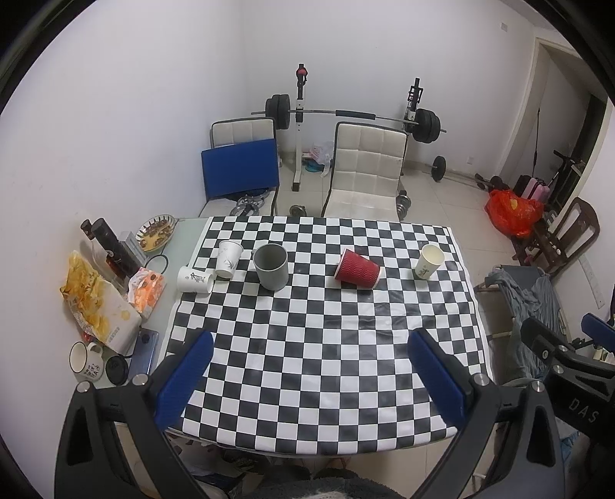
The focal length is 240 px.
Which horizontal direction in the frame leads the tipped white cup @ 194,280 to the red ribbed paper cup @ 358,268?
Right
What horizontal direction, left or right, takes the white paper cup @ 229,258 to the cream paper cup @ 429,262 in this picture?
Right
Does the red ribbed paper cup @ 358,268 come in narrower than 20 cm? (yes/no)
Yes
